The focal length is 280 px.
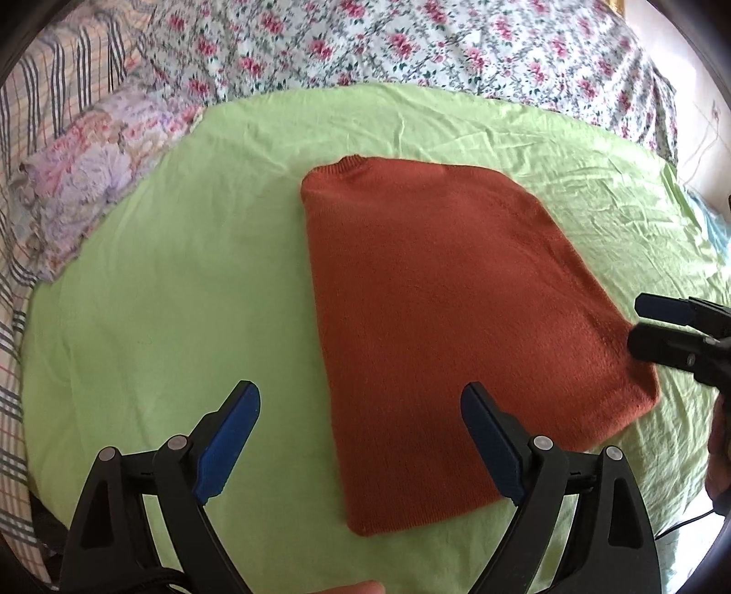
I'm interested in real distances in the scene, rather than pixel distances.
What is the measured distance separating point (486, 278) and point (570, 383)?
0.314 ft

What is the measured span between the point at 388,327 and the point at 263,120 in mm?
421

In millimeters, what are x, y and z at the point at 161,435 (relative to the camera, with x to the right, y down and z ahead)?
(-154, 100, 161)

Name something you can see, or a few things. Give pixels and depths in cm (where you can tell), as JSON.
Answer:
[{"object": "green sheet", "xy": [183, 293], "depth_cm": 23.7}, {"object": "floral bedspread", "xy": [411, 50]}, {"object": "rust-red knit sweater", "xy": [448, 311], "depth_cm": 17.4}, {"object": "floral pillow", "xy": [92, 183]}]

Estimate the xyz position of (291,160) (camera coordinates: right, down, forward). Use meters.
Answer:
(-0.092, -0.191, 0.328)

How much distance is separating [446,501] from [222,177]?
16.22 inches

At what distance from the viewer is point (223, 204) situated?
29.5cm

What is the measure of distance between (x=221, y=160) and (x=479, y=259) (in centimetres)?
37.1

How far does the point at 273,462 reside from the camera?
154 millimetres

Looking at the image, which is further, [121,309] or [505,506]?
[121,309]

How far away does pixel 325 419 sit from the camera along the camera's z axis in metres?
0.171

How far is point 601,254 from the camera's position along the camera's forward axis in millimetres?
238

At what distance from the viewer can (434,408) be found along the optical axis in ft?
0.470

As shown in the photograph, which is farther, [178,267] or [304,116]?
[304,116]

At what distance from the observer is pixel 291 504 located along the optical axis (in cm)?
13.8

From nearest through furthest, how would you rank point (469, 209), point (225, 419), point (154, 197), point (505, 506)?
point (225, 419) → point (505, 506) → point (469, 209) → point (154, 197)

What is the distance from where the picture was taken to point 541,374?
14.6cm

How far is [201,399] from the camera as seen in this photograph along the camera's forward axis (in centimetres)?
18.0
